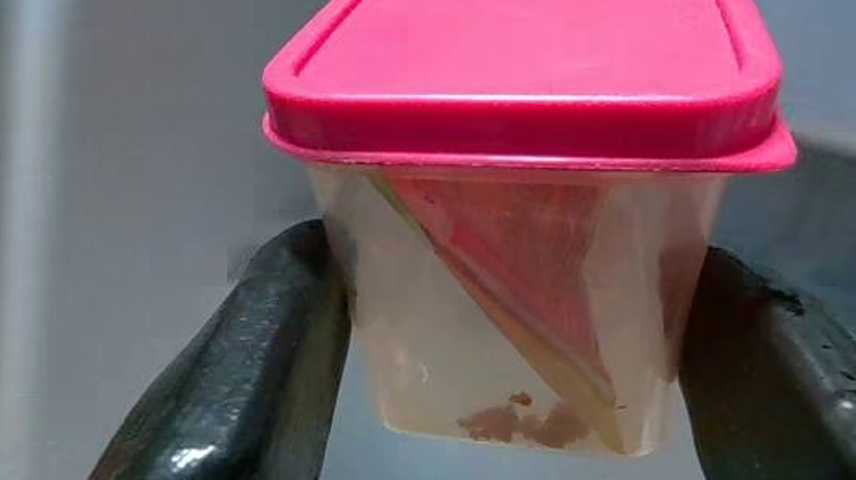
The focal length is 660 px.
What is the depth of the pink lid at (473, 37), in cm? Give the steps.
Physical size ~ 6.3 cm
Endpoints: (295, 37), (768, 37)
Size in the image = 768 - 295 = 473 px
Depth = focal length * physical size / size in the image = 660 * 6.3 / 473 = 8.8 cm
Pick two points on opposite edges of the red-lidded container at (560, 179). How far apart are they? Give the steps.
Physical size ~ 5.8 cm
Endpoints: (345, 267), (776, 93)
Size in the image = sqrt((776 - 345)**2 + (267 - 93)**2) = 465 px
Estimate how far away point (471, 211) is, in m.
0.081
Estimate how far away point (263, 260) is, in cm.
8.6
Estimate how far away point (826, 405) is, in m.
0.061
